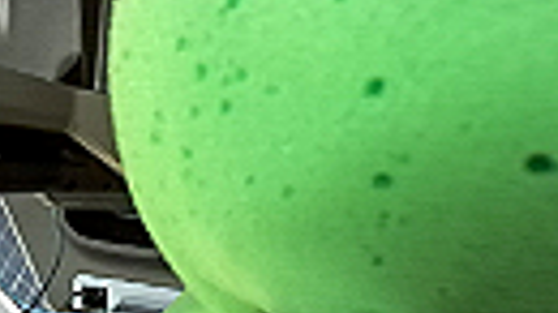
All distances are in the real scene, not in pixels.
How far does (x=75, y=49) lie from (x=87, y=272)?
271mm

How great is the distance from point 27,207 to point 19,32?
0.738 feet

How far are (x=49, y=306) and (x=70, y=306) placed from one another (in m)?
0.041

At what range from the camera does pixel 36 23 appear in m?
0.435

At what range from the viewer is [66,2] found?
0.424m

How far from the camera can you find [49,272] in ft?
1.508

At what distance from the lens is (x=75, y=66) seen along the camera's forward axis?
1.415 feet

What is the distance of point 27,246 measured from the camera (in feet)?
1.517

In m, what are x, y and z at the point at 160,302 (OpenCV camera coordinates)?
(-0.131, 0.162, 0.410)

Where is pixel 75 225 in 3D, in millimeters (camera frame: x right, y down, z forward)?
(-242, 82, 428)

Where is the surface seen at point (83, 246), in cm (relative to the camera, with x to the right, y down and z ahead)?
(-22.6, 10.4, 41.8)

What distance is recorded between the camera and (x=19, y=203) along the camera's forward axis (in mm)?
459

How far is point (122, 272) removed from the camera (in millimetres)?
427

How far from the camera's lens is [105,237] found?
0.412 m

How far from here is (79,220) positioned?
43.6 centimetres
